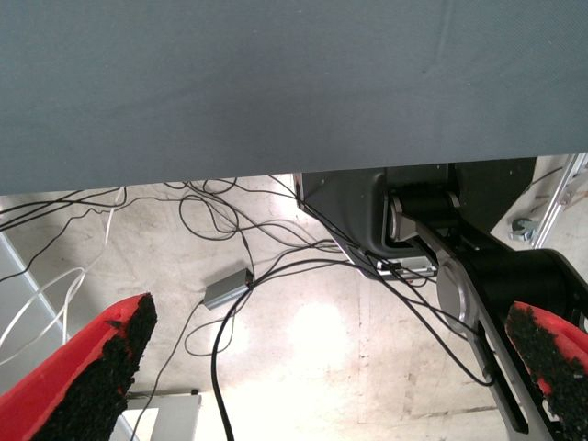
Q: Camera distance of point [229, 72] (centimeters)? No need to be exact.
A: About 23 centimetres
Q: Camera distance of point [264, 321] (centimeters)? No need to be exact.
A: About 191 centimetres
Q: Camera distance of point [94, 423] (centimeters)? No need to be exact.
A: About 7 centimetres
Q: Camera distance of point [424, 240] (centimeters)? No need to be exact.
A: About 83 centimetres
Q: Camera distance of point [366, 132] (centimeters)? No need to be exact.
A: About 26 centimetres
Q: Camera distance of point [135, 209] (centimeters)? No need to be exact.
A: About 146 centimetres
